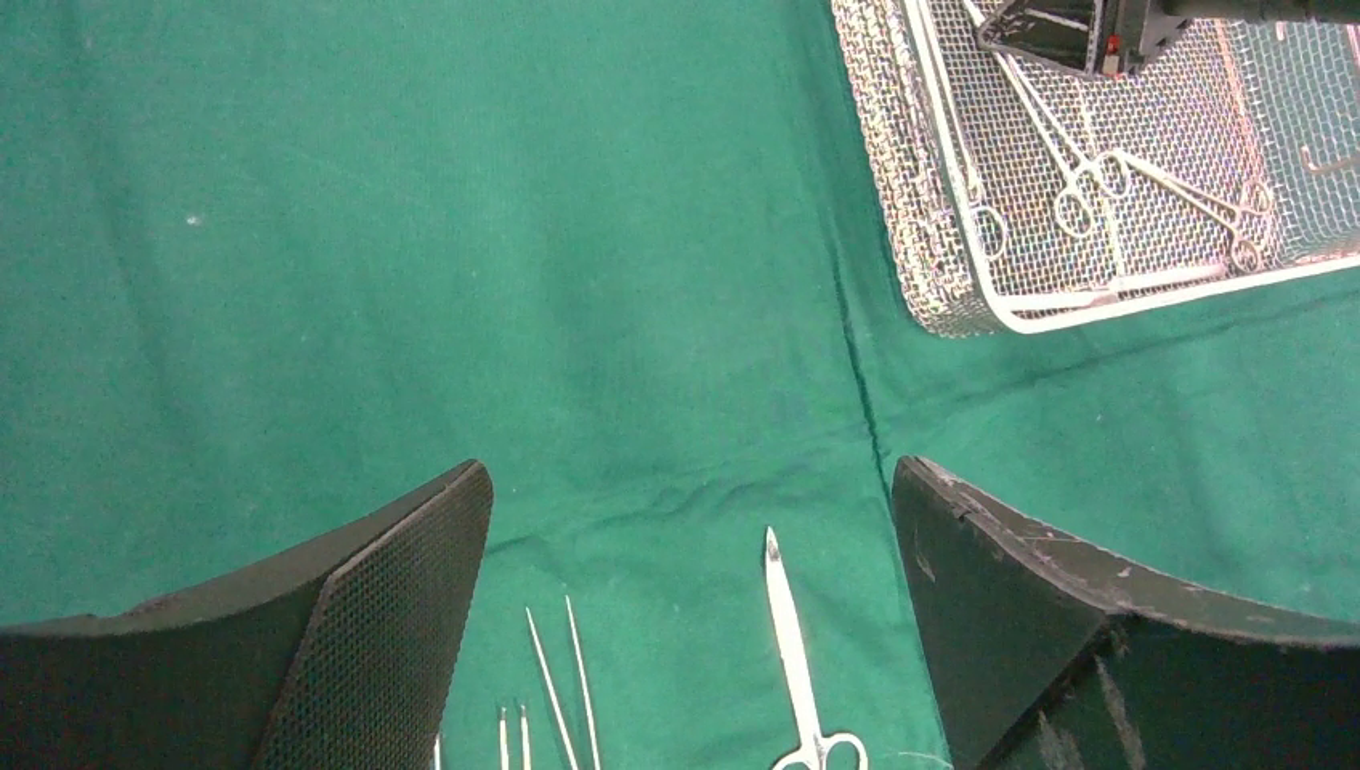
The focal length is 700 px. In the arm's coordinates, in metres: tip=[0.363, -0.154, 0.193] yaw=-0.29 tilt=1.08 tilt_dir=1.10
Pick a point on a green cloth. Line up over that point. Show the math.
Green cloth: at (412, 236)
Where the gripper would land: (570, 493)
Error right in the picture ≈ -0.074 m
Error up in the picture ≈ 0.109 m
Picture right, in the arm's axes = (cos(yaw), sin(yaw)) = (cos(-0.29), sin(-0.29)) = (0.958, -0.286)
Picture up, in the arm's axes = (-sin(yaw), cos(yaw)) = (0.286, 0.958)
Move = error right × picture right + error up × picture up = -0.074 × (0.958, -0.286) + 0.109 × (0.286, 0.958) = (-0.040, 0.126) m
Goal = tip + move = (0.363, -0.154) + (-0.040, 0.126) = (0.323, -0.028) m
Distance to move = √((-0.040)² + 0.126²) = 0.132 m
Lined up already (within 0.02 m)? 0.132 ≥ 0.02, so no
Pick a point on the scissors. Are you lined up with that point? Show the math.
Scissors: at (796, 669)
Where the gripper would land: (570, 493)
Error right in the picture ≈ 0.113 m
Error up in the picture ≈ -0.083 m
Picture right, in the arm's axes = (cos(yaw), sin(yaw)) = (cos(-0.29), sin(-0.29)) = (0.958, -0.286)
Picture up, in the arm's axes = (-sin(yaw), cos(yaw)) = (0.286, 0.958)
Move = error right × picture right + error up × picture up = 0.113 × (0.958, -0.286) + (-0.083) × (0.286, 0.958) = (0.085, -0.112) m
Goal = tip + move = (0.363, -0.154) + (0.085, -0.112) = (0.448, -0.266) m
Distance to move = √(0.085² + (-0.112)²) = 0.141 m
Lined up (within 0.02 m)? 0.141 ≥ 0.02, so no
